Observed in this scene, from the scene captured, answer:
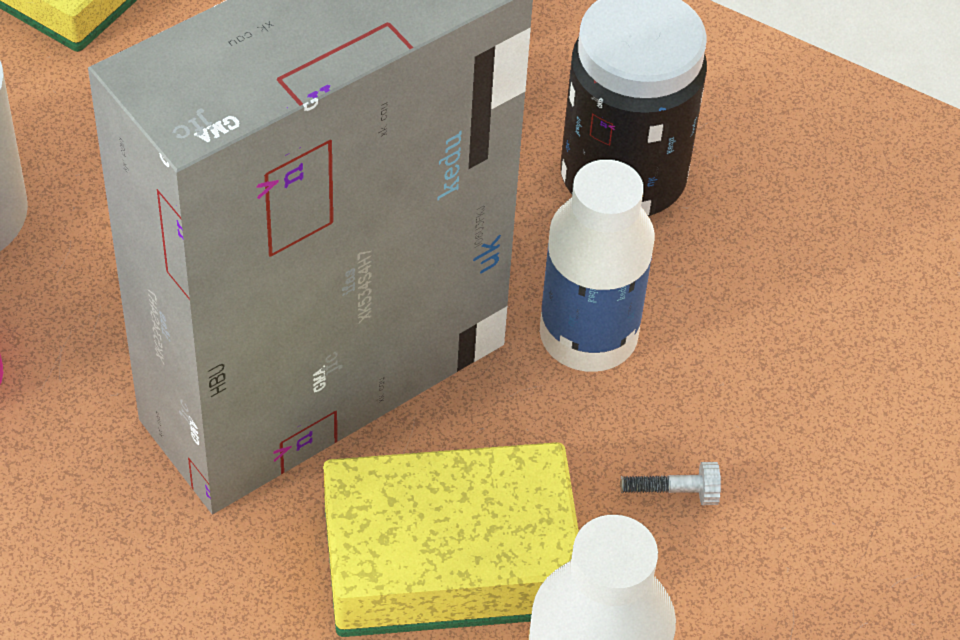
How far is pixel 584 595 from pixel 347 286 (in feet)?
0.615

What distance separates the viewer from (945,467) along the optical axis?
1033mm

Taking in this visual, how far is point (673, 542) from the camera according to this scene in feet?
3.296

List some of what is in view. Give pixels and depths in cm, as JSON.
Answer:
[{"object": "sponge", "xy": [445, 536], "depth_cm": 95.9}, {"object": "box", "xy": [308, 217], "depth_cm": 88.6}]

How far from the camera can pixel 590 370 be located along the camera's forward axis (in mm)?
1056

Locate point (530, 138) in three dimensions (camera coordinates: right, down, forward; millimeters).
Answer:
(25, -90, 1138)

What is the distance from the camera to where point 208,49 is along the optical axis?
0.848 metres

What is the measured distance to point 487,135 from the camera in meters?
0.926

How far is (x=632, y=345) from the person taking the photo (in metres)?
1.057

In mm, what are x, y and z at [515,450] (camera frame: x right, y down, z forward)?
(15, 56, 986)

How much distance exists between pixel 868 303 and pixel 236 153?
1.243ft

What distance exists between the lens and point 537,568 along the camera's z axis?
0.952 m

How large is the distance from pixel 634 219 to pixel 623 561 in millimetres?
220

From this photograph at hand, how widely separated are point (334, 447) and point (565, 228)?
144 mm

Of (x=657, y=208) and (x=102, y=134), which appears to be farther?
(x=657, y=208)

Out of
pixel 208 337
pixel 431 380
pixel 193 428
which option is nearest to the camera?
pixel 208 337

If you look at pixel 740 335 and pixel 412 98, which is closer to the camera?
pixel 412 98

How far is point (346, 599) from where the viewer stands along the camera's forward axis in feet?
3.095
